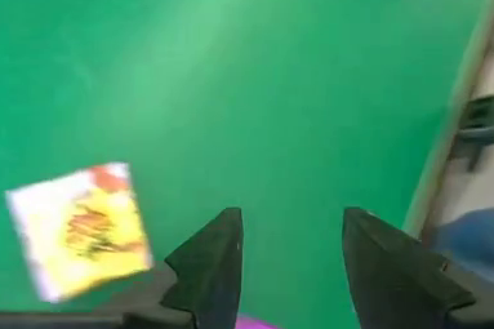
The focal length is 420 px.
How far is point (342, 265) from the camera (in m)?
0.407
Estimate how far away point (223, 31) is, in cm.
36.9
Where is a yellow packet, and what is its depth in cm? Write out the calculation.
Pixel: (81, 230)
Opposite edges: (64, 176), (96, 286)
Size in the image = √((96 - 64)² + (286 - 176)²) = 115 px
Physical size ≈ 8.6 cm
Depth = focal length · physical size / size in the image = 420 · 8.6 / 115 = 31.4 cm
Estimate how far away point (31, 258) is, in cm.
30.1
